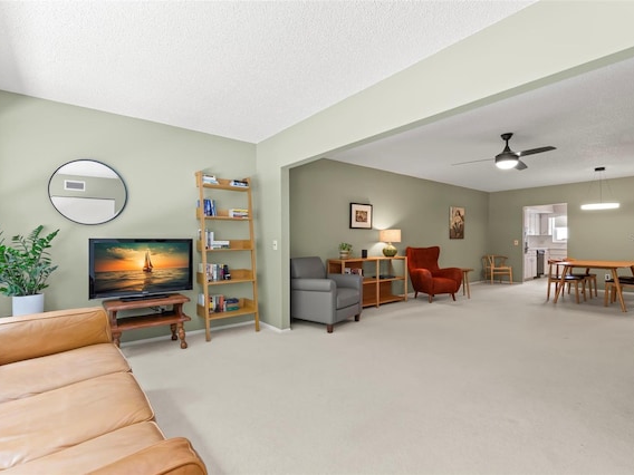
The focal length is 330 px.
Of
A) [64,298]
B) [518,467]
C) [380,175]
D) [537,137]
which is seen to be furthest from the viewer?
[380,175]

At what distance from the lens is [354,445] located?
6.14 feet

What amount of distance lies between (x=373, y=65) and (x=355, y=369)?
2564mm

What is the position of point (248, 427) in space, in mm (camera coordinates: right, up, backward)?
(-428, -1182, -2040)

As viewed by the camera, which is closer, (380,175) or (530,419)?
(530,419)

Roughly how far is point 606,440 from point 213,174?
14.0 ft

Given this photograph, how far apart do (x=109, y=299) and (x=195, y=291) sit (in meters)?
0.95

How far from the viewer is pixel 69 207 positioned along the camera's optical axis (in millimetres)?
3267

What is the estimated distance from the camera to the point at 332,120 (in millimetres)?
3358

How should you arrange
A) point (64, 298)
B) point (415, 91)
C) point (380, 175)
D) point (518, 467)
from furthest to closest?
point (380, 175)
point (64, 298)
point (415, 91)
point (518, 467)

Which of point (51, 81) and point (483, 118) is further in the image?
point (483, 118)

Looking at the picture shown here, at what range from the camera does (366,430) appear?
2006 mm

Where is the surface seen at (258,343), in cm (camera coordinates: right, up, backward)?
(-66, -120, -369)

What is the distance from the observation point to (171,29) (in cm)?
214

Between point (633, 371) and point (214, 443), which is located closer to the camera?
point (214, 443)

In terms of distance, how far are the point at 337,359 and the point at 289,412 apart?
104cm

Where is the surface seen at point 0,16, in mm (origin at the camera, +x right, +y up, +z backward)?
(-1954, 1368, -1996)

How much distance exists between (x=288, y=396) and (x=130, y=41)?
2770mm

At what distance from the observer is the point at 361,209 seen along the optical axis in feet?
19.9

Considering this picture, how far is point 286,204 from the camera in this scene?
14.1 feet

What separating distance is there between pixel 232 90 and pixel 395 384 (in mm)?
2923

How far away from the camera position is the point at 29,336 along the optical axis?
2.03 m

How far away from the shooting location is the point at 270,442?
1.90 metres
